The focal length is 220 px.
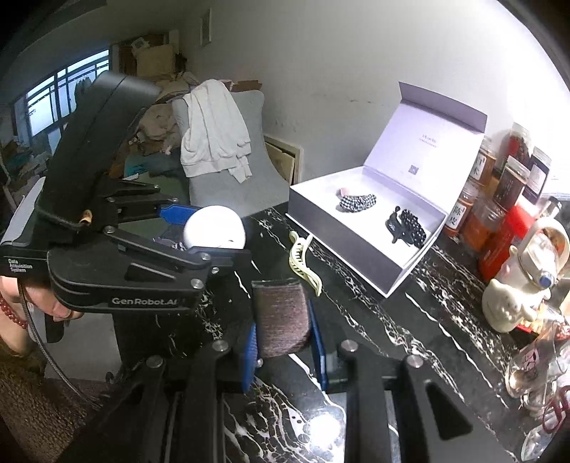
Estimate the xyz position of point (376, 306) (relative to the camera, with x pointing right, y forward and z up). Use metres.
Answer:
(0.123, 0.263, -0.078)

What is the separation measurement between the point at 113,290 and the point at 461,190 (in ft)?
1.65

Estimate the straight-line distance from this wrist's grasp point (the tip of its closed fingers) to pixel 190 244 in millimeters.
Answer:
85

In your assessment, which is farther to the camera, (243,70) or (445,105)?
(243,70)

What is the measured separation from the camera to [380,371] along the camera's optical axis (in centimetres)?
6.1

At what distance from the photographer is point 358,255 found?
28.8 centimetres

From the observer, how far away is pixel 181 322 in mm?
234

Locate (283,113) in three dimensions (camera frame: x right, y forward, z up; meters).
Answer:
(0.003, 0.935, 0.652)

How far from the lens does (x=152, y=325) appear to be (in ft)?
0.74

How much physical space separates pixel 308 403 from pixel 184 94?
249.2 cm

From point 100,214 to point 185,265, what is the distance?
2.54 inches

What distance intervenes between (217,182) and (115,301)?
0.87 meters

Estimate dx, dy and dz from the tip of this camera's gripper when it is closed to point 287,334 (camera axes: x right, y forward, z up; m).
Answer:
(0.001, -0.030, -0.006)

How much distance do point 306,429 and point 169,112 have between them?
7.521 feet

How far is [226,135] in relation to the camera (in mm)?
832

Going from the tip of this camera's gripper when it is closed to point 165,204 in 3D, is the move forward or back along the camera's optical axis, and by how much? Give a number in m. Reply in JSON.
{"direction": "forward", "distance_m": 0.035}

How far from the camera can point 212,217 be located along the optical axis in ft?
0.53

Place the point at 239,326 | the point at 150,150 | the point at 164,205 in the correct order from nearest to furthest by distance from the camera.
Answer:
1. the point at 239,326
2. the point at 164,205
3. the point at 150,150

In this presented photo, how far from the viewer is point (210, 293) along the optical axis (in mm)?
268

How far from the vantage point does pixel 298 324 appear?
0.10m

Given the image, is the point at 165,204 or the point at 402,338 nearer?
the point at 165,204

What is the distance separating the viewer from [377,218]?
1.308 ft

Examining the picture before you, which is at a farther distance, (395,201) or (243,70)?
(243,70)

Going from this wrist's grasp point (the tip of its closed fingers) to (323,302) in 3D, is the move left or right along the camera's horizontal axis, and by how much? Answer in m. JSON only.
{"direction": "right", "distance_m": 0.050}

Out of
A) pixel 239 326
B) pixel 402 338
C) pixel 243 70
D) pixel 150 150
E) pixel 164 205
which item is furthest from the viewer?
pixel 150 150

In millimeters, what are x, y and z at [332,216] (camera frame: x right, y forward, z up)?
(69, 302, 42)

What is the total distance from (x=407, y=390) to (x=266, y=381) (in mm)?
174
